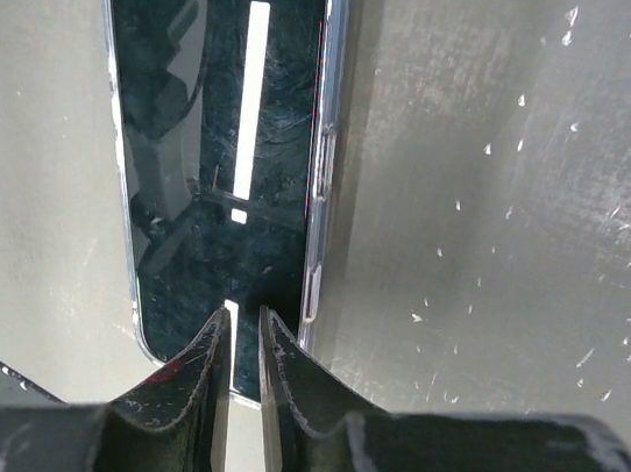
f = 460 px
Operator: Is the phone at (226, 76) left or right of the gripper, and by how much? [mm] Answer in JSON. Use signs: + is right.
Robot: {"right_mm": -5}
Operator: The phone: how far in front of the fingers, along the direction the hand points? [mm] Answer in JSON.
Robot: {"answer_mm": 39}
